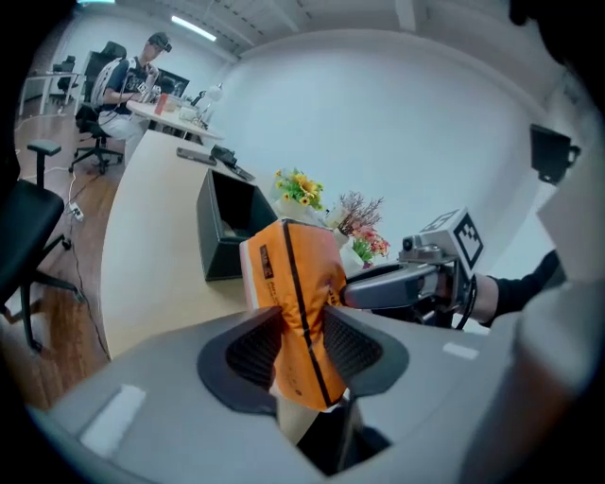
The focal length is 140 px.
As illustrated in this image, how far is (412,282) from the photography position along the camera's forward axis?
0.369 feet

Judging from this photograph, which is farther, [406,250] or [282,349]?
[406,250]

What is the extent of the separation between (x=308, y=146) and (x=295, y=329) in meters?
1.345

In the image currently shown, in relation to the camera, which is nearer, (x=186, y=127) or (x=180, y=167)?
(x=180, y=167)

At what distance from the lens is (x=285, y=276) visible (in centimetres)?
11.3

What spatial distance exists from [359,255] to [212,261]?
0.468m

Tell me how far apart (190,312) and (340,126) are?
1369 mm

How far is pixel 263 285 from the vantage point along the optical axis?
0.405 ft

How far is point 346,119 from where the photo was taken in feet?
3.011

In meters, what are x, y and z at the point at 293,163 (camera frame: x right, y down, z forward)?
(-0.072, -0.696, 1.209)

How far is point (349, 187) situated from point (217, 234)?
0.983m

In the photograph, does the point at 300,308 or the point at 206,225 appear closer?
the point at 300,308

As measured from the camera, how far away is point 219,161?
565mm

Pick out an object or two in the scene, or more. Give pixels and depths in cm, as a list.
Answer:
- white wall (398, 124): 71.2 cm

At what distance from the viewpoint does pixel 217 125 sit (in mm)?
2210

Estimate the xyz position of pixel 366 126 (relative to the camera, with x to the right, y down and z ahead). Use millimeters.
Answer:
(483, -843, 842)

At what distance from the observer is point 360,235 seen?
1.543ft

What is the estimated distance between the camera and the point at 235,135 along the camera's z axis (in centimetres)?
177.1
